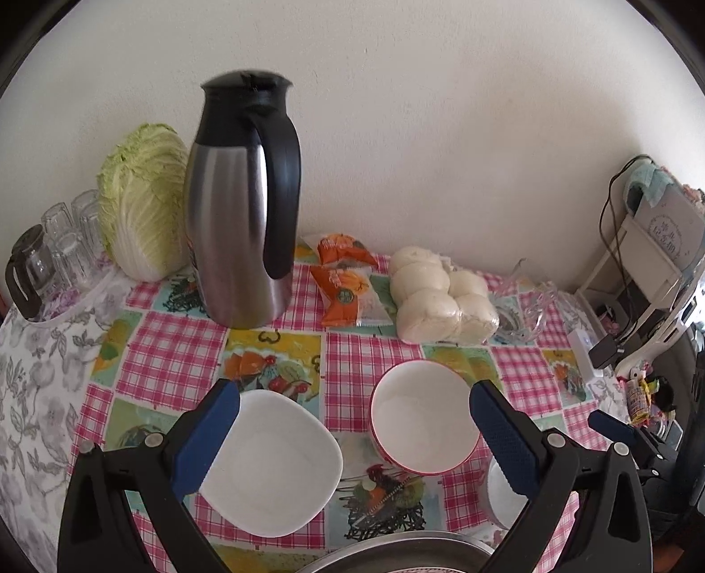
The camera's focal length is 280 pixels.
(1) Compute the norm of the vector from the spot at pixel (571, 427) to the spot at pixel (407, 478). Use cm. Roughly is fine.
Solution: 30 centimetres
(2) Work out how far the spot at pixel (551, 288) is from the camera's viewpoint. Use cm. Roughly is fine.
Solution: Its depth is about 34 centimetres.
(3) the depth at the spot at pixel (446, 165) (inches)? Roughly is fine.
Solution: Looks like 16 inches.
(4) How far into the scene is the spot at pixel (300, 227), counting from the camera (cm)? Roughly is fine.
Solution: I'd say 47 centimetres.
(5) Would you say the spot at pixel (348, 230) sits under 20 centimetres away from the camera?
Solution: no
